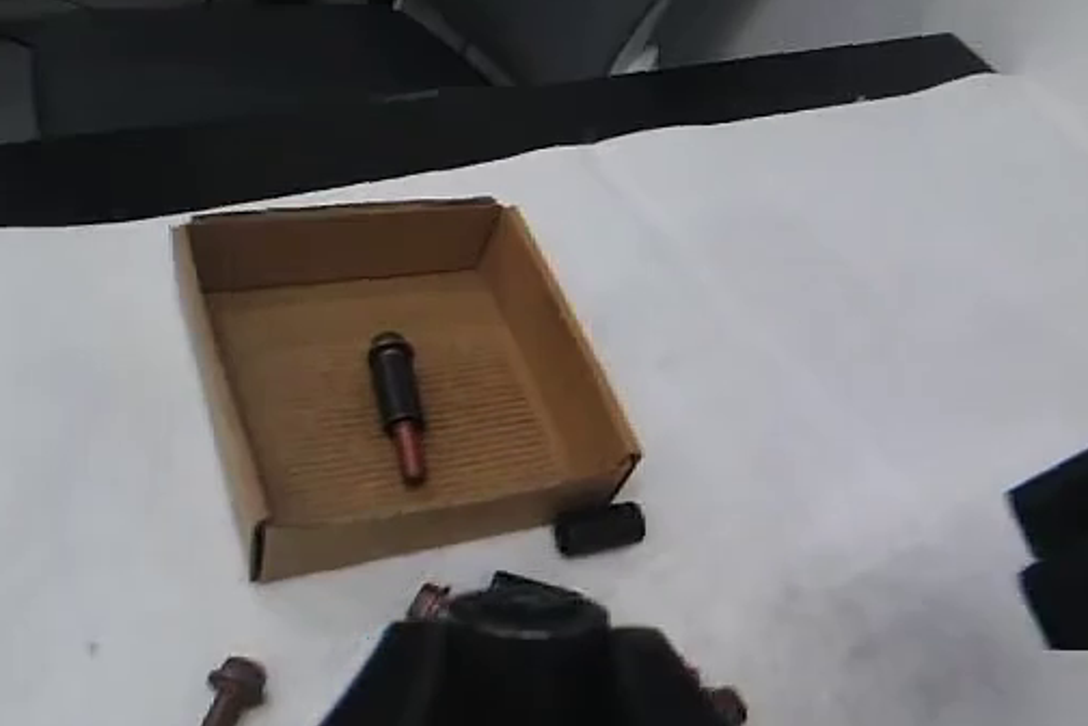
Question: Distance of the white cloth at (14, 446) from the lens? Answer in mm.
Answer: 401 millimeters

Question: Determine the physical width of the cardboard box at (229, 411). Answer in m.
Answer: 0.160 meters

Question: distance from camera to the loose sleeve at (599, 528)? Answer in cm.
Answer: 42.8 centimeters

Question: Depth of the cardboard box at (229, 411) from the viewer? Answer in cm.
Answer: 38.7 centimeters

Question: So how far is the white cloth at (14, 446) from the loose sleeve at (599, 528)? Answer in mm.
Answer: 225 millimeters

